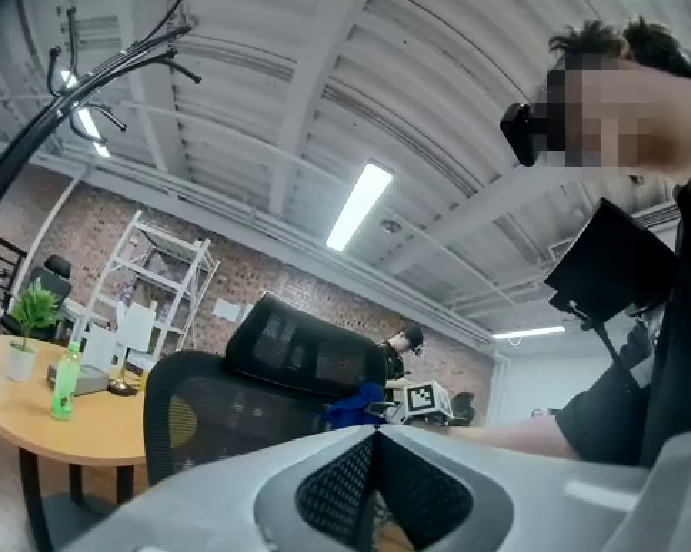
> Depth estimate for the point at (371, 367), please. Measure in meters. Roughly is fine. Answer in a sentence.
The depth is 0.5m.
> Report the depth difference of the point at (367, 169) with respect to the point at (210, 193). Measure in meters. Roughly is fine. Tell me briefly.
-1.1m, approximately.
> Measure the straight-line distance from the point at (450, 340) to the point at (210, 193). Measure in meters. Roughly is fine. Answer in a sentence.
It's about 4.3m.
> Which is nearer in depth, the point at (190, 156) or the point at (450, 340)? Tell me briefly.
The point at (190, 156), by the look of it.
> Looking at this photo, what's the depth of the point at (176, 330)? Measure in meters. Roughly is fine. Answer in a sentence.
It's roughly 2.0m from the lens.
